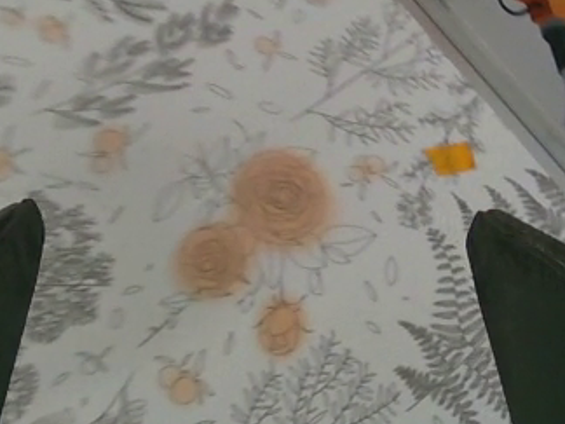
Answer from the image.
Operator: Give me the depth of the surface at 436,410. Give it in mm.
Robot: Its depth is about 288 millimeters.
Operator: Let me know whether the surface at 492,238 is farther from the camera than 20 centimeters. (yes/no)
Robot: No.
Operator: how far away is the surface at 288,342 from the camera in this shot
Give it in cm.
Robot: That's 28.3 centimeters.
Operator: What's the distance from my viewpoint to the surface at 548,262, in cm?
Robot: The depth is 11.3 centimeters.
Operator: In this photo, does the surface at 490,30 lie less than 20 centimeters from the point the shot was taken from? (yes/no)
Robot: No.
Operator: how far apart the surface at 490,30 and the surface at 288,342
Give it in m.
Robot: About 0.235 meters, straight-line.
